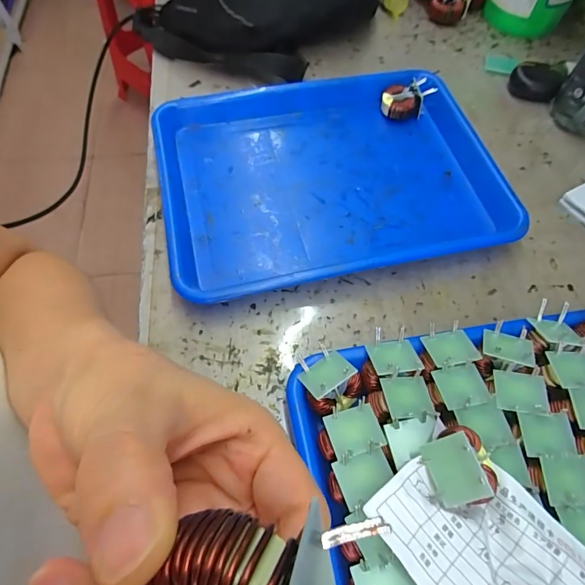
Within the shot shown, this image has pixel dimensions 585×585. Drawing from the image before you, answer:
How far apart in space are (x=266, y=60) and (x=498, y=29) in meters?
0.337

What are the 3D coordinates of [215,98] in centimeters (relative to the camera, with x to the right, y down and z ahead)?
(-8.6, -21.5, 44.4)

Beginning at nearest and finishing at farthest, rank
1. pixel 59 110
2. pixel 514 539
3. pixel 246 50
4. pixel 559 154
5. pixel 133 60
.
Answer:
pixel 514 539 → pixel 559 154 → pixel 246 50 → pixel 133 60 → pixel 59 110

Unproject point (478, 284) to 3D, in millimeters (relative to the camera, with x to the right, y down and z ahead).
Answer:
(173, -7, 372)

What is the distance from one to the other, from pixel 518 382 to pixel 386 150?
0.924ft

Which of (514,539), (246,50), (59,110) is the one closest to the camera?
(514,539)

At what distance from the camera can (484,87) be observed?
50.0 centimetres

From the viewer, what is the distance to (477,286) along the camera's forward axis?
37.2 centimetres

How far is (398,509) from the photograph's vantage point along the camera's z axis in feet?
0.765

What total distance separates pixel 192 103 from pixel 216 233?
0.545 feet

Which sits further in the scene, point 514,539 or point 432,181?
point 432,181

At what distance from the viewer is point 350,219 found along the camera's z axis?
0.399 metres

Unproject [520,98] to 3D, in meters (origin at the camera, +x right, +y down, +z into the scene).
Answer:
(0.280, -0.238, 0.490)

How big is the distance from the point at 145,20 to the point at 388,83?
355 mm

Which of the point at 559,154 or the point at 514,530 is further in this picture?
the point at 559,154

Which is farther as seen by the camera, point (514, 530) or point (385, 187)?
point (385, 187)

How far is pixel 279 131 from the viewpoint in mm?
461

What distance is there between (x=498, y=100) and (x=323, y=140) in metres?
0.226

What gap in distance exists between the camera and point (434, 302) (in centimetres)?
36.3

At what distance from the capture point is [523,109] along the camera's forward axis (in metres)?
0.488

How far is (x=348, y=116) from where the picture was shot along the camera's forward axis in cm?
47.1

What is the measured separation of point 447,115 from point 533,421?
33.3cm

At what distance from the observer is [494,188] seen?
0.390 m
